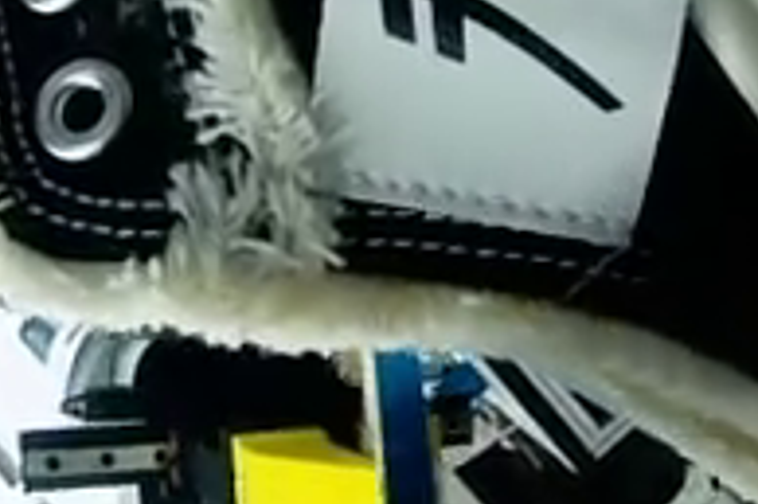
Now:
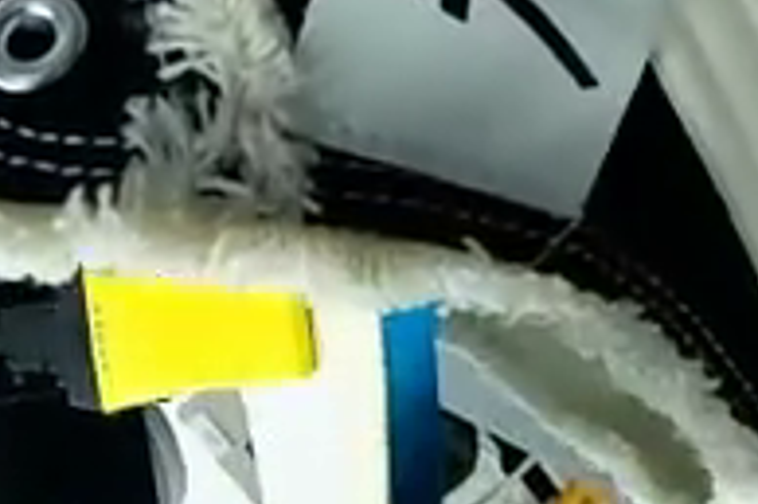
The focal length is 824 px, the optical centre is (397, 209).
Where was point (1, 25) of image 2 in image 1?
[56, 98]
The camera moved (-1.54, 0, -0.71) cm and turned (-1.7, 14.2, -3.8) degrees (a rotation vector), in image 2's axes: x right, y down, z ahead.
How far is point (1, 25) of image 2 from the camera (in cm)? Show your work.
Match in image 1: (56, 98)
Lens distortion: too large to triangulate
Estimated depth ≈ 8.2 cm
